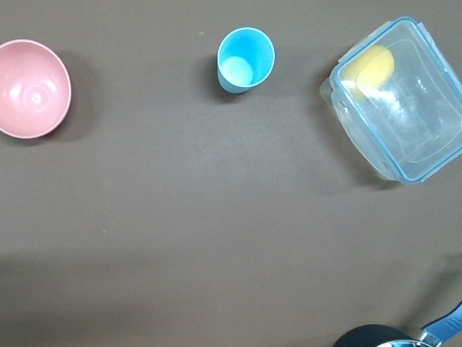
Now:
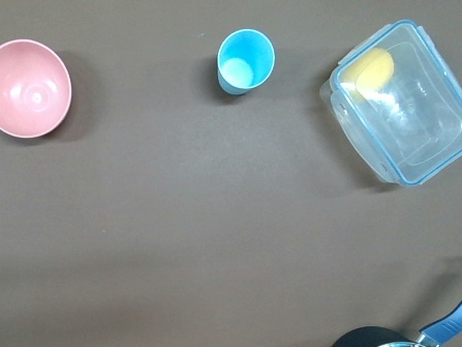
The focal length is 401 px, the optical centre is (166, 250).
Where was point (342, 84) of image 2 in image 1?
[342, 82]
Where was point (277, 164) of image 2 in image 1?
[278, 162]
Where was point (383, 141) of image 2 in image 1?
[384, 139]
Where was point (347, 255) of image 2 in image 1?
[349, 253]
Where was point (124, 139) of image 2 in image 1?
[124, 138]
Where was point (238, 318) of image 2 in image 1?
[239, 317]
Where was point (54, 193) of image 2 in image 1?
[54, 193]
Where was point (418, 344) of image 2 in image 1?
[420, 342]
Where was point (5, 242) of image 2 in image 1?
[6, 243]
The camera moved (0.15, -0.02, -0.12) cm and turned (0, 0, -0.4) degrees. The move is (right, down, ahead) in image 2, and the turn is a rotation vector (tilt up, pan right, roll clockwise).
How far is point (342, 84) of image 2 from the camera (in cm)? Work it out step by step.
Same point in image 1: (342, 82)
Lens distortion: small
With the camera's turn undone = (342, 82) rotated by (0, 0, 0.4) degrees = (343, 83)
Parallax in x = 343 − 342 = 1 px, too small to triangulate
Depth ≈ 54.8 cm
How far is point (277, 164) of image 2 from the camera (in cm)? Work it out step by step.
Same point in image 1: (278, 162)
Lens distortion: small
With the camera's turn undone = (278, 162) rotated by (0, 0, 0.4) degrees = (279, 163)
Parallax in x = 279 − 277 = 2 px, too small to triangulate
Depth ≈ 62.9 cm
